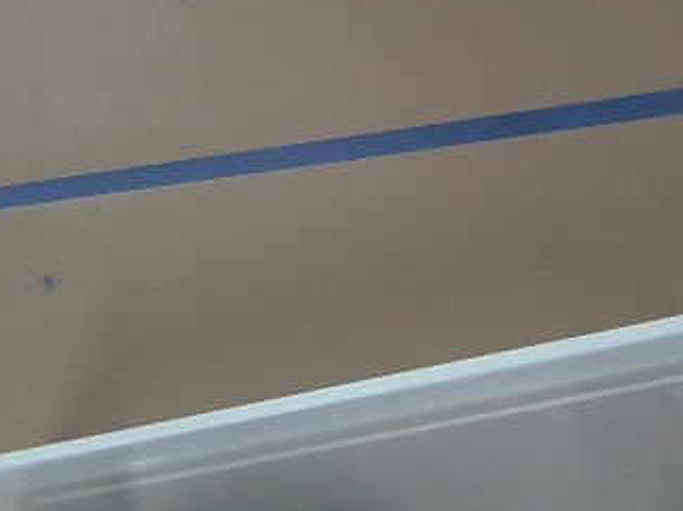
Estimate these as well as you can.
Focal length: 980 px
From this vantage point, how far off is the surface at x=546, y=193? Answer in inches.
about 14.9 in
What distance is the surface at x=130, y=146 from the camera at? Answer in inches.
about 16.4 in
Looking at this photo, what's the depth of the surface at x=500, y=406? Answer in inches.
about 14.6 in
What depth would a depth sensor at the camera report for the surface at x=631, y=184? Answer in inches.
about 14.6 in
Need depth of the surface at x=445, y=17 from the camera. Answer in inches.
about 15.6 in
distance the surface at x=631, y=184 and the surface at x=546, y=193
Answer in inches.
about 1.2 in
